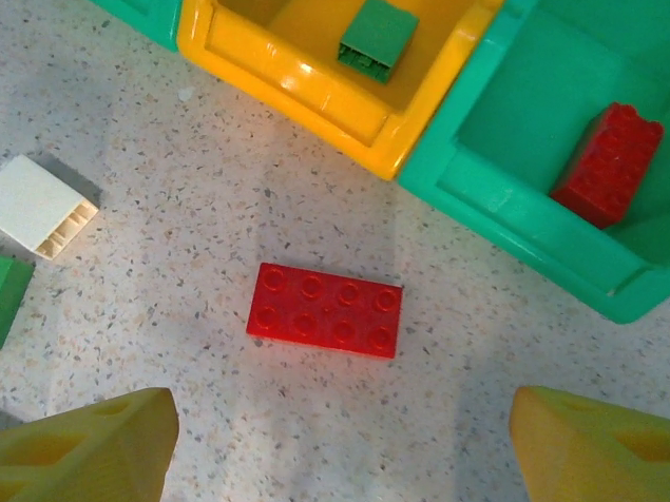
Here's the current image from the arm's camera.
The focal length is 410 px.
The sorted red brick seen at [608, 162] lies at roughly 8.0 inches from the camera.
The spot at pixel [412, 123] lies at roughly 6.7 inches from the camera.
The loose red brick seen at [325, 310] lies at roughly 6.8 inches from the camera.
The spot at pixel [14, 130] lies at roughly 8.1 inches from the camera.
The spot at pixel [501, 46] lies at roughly 5.9 inches from the camera.
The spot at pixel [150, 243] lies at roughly 7.7 inches from the camera.
